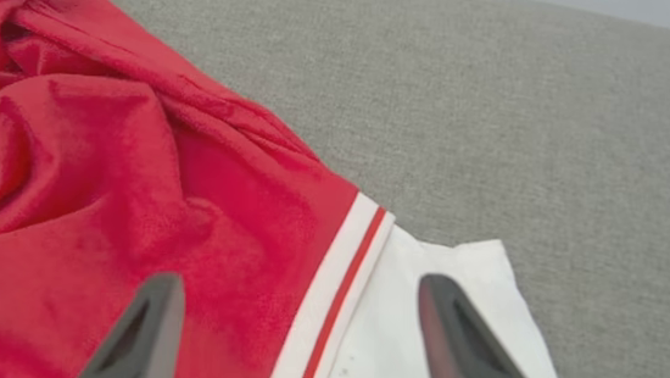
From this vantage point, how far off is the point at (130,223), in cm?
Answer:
21.6 cm
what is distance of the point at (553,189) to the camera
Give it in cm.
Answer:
27.9 cm
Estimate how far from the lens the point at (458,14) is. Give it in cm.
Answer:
38.4 cm
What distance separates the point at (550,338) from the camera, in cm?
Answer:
22.6 cm
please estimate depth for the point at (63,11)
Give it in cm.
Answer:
28.1 cm
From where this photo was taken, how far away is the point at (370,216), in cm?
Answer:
23.2 cm
